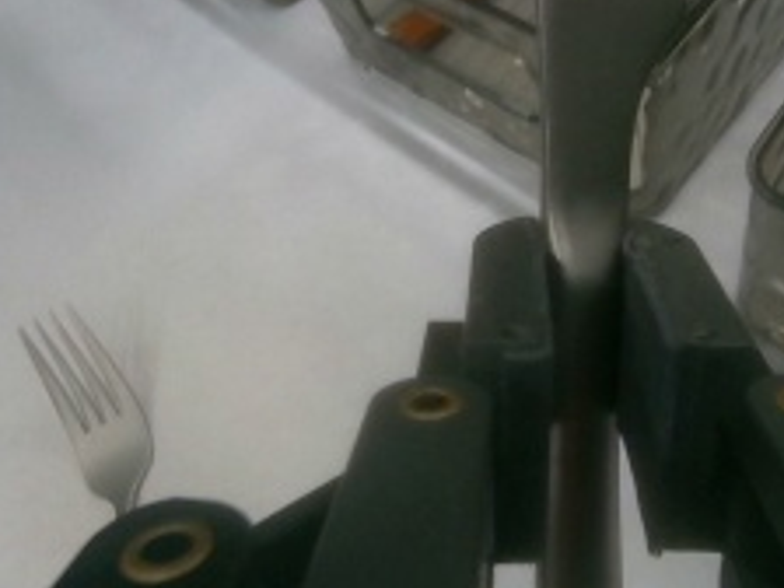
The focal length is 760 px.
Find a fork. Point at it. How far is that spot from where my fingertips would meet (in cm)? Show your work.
Where the fingertips would meet: pixel (570, 272), depth ≈ 11.2 cm
Fork: pixel (96, 400), depth ≈ 25.4 cm
Forward = object depth - fingertip depth = 25.4 - 11.2 = 14.2 cm
Right of the fingertips ≈ -14.8 cm
Down from the fingertips ≈ 5.2 cm
Total distance = √(forward² + right² + down²) = √(14.2² + (-14.8)² + 5.2²) = 21.2 cm
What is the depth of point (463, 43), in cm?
30.1
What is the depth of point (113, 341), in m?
0.265
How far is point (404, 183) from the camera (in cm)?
27.5
